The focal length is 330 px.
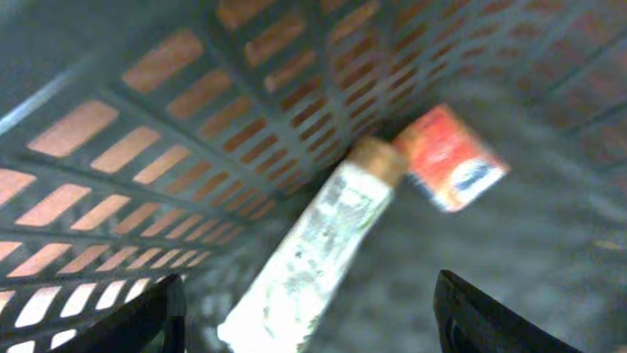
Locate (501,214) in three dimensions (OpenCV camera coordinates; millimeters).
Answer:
(155, 32, 268)

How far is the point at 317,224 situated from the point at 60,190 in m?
0.170

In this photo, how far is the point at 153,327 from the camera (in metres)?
0.076

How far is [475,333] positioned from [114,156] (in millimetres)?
131

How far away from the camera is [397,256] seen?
0.275 metres

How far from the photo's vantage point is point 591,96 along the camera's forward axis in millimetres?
216

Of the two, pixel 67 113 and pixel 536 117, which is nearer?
pixel 67 113

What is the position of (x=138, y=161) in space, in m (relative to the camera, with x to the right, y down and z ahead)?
(-0.072, -0.006, 0.133)

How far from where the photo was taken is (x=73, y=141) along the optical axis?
4.23 inches

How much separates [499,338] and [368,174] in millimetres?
184

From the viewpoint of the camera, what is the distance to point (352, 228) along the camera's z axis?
0.805ft

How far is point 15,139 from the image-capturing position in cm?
9.5

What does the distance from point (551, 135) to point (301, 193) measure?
212 mm

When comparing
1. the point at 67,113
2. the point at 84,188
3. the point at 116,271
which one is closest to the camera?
the point at 67,113

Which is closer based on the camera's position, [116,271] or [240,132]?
[240,132]

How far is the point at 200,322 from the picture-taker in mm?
290

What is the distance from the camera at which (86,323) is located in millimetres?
200

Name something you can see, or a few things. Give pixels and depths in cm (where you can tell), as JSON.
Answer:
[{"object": "long white packet", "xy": [311, 250], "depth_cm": 25.7}, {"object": "dark mesh basket", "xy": [190, 145]}]
